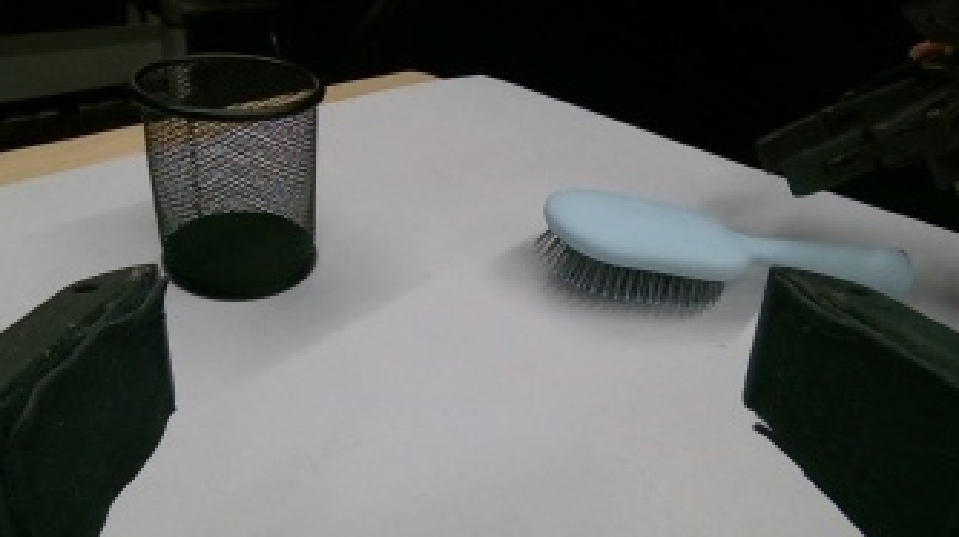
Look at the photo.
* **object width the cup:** 75 mm.
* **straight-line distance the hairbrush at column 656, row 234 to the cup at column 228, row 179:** 224 mm.
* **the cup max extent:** 126 mm.
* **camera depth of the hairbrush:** 340 mm.
